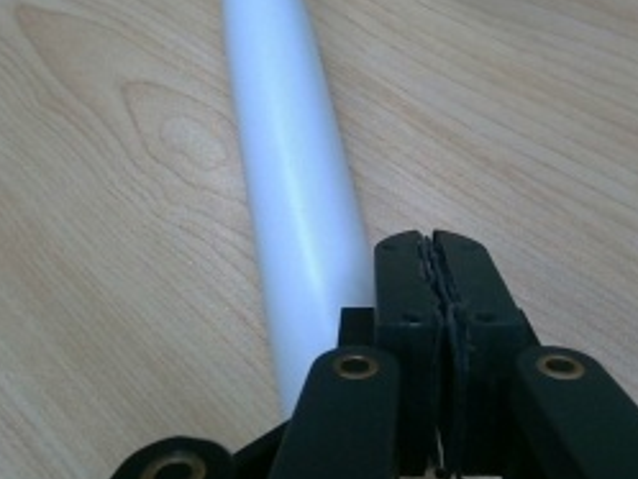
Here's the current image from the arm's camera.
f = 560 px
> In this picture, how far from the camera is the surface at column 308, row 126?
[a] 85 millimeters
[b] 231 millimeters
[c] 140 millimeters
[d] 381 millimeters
c
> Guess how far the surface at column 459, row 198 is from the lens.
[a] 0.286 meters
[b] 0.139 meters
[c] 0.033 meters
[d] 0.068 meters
b
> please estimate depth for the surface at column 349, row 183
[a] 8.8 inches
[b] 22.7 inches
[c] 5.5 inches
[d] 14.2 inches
c
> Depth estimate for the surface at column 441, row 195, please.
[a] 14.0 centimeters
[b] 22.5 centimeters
a
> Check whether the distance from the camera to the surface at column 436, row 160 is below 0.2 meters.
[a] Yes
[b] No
a
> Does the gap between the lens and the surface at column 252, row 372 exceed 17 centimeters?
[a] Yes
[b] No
b
